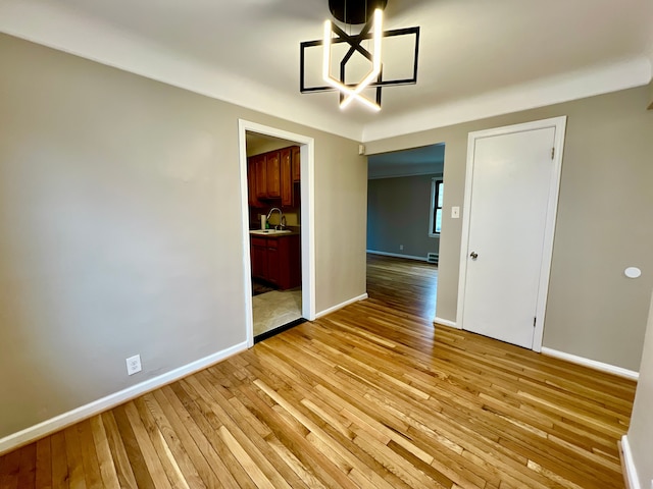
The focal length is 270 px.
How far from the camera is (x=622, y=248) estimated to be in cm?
206

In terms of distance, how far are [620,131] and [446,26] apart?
1.66 m

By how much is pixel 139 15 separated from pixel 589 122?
3225 mm

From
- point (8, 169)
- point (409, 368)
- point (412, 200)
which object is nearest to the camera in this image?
point (8, 169)

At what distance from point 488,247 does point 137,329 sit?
123 inches

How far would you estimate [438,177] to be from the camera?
6.68 metres

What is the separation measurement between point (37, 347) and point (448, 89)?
11.5 feet

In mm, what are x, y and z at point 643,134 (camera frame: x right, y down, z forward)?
(2315, -802, 1941)

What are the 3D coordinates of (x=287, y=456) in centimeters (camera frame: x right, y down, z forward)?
(-22, 117, 146)

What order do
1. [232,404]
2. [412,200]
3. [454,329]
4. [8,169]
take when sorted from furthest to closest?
[412,200]
[454,329]
[232,404]
[8,169]

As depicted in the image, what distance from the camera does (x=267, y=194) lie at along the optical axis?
4516mm

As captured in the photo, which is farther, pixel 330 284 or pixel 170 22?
pixel 330 284

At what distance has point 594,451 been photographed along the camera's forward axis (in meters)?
1.48

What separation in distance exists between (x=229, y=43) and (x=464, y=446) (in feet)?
9.39

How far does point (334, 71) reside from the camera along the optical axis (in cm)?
207

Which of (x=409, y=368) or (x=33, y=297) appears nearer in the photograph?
(x=33, y=297)

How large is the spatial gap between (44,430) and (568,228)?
4.01m

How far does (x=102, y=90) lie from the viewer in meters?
1.63

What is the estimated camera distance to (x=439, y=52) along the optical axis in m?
1.80

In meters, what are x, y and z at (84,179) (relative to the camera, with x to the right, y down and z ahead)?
(-1.46, -0.39, 1.60)

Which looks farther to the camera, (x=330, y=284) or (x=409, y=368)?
(x=330, y=284)

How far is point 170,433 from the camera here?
1.60m

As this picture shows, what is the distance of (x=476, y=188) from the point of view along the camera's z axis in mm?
2693
